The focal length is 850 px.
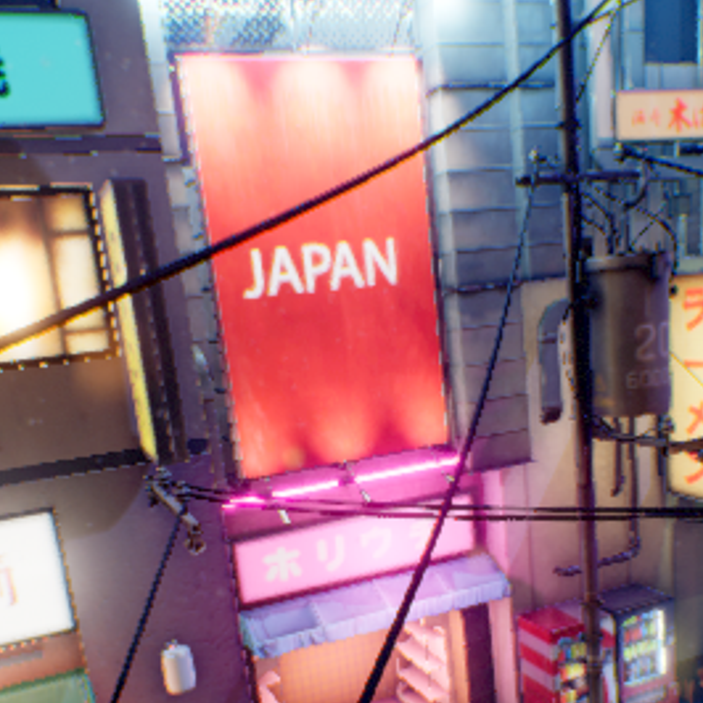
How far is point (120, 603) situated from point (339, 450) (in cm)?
369

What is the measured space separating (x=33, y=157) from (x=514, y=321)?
6435 millimetres

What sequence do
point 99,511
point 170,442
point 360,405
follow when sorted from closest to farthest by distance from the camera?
point 170,442 → point 99,511 → point 360,405

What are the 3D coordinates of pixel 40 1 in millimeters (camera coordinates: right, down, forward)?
(-2997, -3274, 9040)

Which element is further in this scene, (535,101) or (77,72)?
(535,101)

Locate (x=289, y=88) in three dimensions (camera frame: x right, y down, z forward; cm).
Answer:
(-73, -303, 1094)

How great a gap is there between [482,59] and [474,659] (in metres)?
8.74

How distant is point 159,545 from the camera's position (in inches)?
344

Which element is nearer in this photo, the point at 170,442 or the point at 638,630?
the point at 170,442

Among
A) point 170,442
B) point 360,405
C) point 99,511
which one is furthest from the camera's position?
point 360,405

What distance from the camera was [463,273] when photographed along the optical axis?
11597 mm

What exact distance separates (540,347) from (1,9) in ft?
25.6

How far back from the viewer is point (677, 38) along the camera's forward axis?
1349 centimetres

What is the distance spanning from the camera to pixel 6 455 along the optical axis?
8.22 metres

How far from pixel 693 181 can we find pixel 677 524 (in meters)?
5.45

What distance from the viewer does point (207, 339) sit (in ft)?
33.8

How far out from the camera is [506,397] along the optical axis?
11875 millimetres

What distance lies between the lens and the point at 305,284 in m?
11.0

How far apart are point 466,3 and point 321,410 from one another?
542cm

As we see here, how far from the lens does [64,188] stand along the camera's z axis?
8.57 metres

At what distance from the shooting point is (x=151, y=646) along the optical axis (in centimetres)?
870

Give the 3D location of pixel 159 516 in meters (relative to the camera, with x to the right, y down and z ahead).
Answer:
(-2.00, 1.78, 8.75)

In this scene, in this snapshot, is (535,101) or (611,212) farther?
(611,212)
